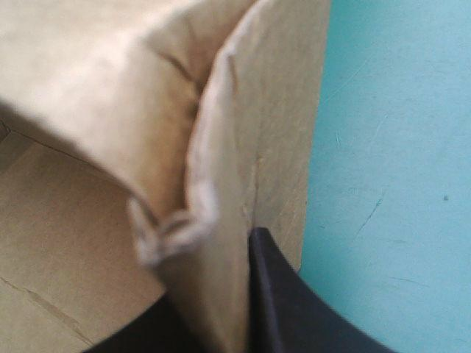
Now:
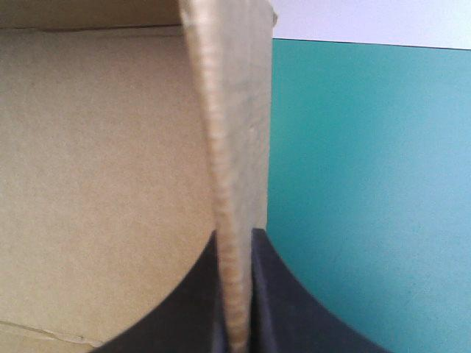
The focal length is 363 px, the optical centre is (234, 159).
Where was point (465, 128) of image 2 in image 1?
out of view
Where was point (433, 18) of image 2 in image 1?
out of view
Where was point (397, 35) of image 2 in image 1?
out of view
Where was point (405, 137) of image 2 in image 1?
out of view
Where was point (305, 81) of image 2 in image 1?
out of view
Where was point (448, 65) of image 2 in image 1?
out of view
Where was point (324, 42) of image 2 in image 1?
out of view
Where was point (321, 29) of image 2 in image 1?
out of view
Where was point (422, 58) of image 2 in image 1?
out of view
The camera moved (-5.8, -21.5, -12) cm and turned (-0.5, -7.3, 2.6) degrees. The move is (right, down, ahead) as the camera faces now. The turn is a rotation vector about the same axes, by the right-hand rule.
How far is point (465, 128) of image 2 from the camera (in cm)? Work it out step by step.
In image 1: out of view, so can't triangulate
Depth by eye ≈ 42.1 cm
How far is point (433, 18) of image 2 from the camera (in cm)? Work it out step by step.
In image 1: out of view, so can't triangulate
Depth by eye ≈ 51.3 cm
